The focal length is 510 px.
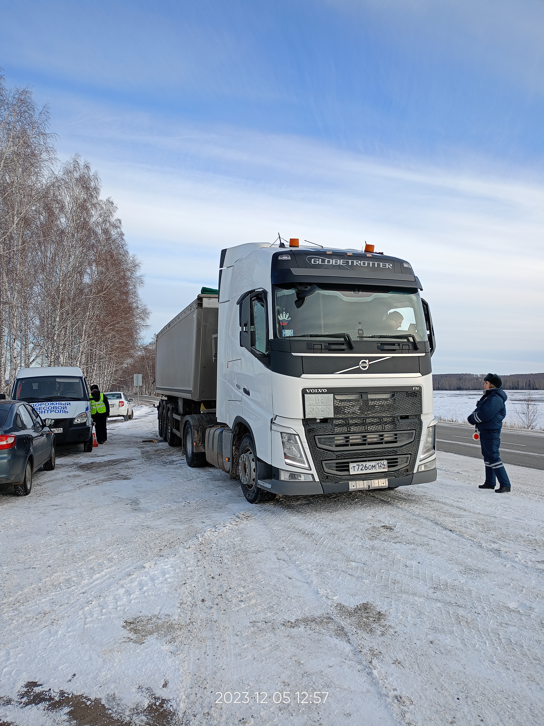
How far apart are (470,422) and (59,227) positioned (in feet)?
81.7

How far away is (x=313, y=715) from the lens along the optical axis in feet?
8.21

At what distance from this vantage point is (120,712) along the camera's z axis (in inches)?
100.0

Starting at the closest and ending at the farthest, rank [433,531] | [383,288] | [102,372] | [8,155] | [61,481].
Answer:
[433,531], [383,288], [61,481], [8,155], [102,372]

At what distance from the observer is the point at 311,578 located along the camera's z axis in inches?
164

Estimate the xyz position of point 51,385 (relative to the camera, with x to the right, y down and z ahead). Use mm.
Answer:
(-5682, 571, 13141)

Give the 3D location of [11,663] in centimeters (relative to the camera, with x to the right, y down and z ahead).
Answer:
(-152, 175, 298)

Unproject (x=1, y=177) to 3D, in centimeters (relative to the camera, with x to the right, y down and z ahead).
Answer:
(-1058, -723, 1995)

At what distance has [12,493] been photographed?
770 cm

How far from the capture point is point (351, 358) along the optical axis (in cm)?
608

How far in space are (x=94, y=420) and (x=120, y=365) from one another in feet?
107

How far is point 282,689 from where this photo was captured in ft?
8.86

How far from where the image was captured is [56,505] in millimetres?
6941

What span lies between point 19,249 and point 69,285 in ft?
16.7

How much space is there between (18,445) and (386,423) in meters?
5.21

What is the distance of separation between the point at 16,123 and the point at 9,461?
1876 cm

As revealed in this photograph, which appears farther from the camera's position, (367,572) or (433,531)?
(433,531)

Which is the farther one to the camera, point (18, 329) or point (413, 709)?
point (18, 329)

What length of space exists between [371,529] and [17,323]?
20.6 m

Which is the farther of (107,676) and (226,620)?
(226,620)

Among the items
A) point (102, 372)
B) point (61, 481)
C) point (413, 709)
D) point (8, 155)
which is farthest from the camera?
point (102, 372)

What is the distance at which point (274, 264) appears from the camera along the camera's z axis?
20.8 ft

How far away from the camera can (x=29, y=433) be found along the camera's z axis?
8109 millimetres
